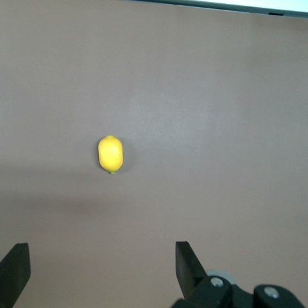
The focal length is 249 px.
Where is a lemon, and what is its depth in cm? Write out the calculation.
Pixel: (111, 154)
Endpoints: (110, 135), (110, 173)
Span in pixels = 173 - 135 = 38 px
Actual span: about 9.1 cm
Distance = focal length * actual span / span in pixels = 249 * 9.1 / 38 = 59.6 cm
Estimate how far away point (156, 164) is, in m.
0.625
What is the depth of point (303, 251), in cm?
63.7
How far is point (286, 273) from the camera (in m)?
0.640
